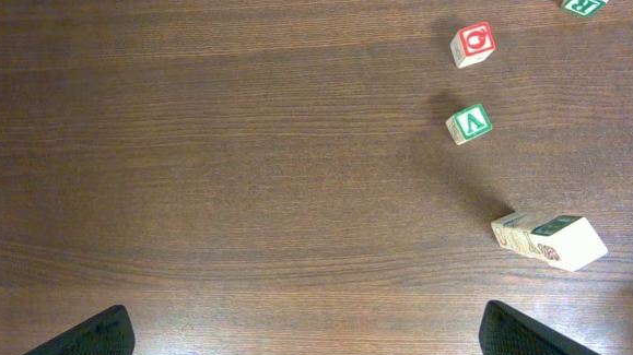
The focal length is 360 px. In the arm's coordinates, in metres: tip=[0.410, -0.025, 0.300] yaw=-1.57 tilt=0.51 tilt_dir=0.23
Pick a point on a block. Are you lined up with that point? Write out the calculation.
Block: pixel (552, 238)
Where the gripper would land: (342, 239)
Error right in the image ≈ 0.160 m
Error up in the image ≈ 0.013 m
Image right, in the arm's axes = (cos(yaw), sin(yaw)) = (cos(-1.57), sin(-1.57)) = (0.001, -1.000)
Image up, in the arm's axes = (-sin(yaw), cos(yaw)) = (1.000, 0.001)
Move = error right × image right + error up × image up = 0.160 × (0.001, -1.000) + 0.013 × (1.000, 0.001) = (0.013, -0.160) m
Goal = tip + move = (0.410, -0.025) + (0.013, -0.160) = (0.423, -0.185) m
Distance to move = √(0.013² + (-0.160)²) = 0.161 m
Lined up (within 0.02 m)? 0.161 ≥ 0.02, so no
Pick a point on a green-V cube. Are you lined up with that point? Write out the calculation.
Green-V cube: pixel (469, 125)
Where the gripper would land: (342, 239)
Error right in the image ≈ 0.128 m
Error up in the image ≈ 0.120 m
Image right, in the arm's axes = (cos(yaw), sin(yaw)) = (cos(-1.57), sin(-1.57)) = (0.001, -1.000)
Image up, in the arm's axes = (-sin(yaw), cos(yaw)) = (1.000, 0.001)
Move = error right × image right + error up × image up = 0.128 × (0.001, -1.000) + 0.120 × (1.000, 0.001) = (0.120, -0.128) m
Goal = tip + move = (0.410, -0.025) + (0.120, -0.128) = (0.530, -0.153) m
Distance to move = √(0.120² + (-0.128)²) = 0.175 m
Lined up (within 0.02 m)? 0.175 ≥ 0.02, so no
